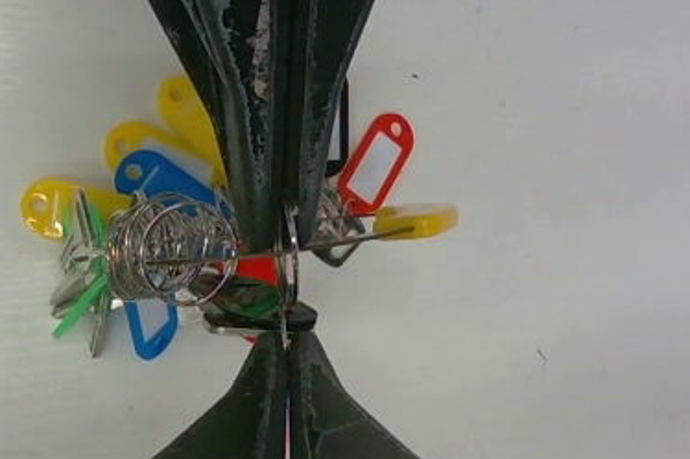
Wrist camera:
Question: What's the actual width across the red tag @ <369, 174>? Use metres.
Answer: Around 0.022 m

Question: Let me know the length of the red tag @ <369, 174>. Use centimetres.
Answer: Around 4.9 cm

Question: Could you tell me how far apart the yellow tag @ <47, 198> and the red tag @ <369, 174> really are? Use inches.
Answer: Around 5.2 in

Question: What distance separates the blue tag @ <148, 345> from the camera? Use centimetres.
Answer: Around 27.4 cm

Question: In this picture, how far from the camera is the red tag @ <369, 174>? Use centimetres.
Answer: Around 30.9 cm

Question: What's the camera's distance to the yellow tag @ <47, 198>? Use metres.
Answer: Around 0.256 m

